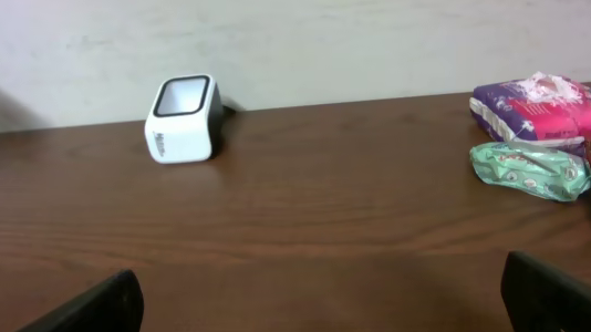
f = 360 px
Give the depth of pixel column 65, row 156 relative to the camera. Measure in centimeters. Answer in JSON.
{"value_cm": 58.4}
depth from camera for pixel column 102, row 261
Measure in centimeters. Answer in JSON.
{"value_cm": 36.4}
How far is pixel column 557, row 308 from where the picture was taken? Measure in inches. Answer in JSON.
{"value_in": 2.9}
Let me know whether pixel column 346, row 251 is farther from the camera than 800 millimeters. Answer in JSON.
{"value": false}
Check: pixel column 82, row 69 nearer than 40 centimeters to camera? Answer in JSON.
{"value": false}
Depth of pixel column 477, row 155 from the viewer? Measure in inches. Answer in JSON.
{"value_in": 14.5}
